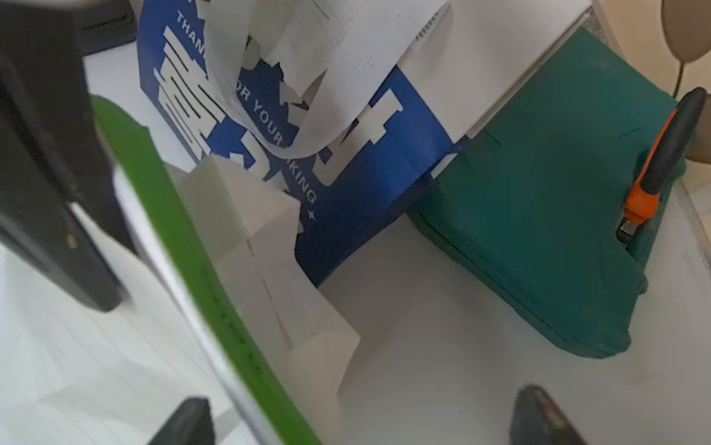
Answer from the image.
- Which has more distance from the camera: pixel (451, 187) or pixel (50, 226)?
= pixel (451, 187)
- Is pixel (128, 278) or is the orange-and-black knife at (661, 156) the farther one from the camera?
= orange-and-black knife at (661, 156)
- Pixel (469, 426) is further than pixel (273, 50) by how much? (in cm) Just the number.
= 12.2
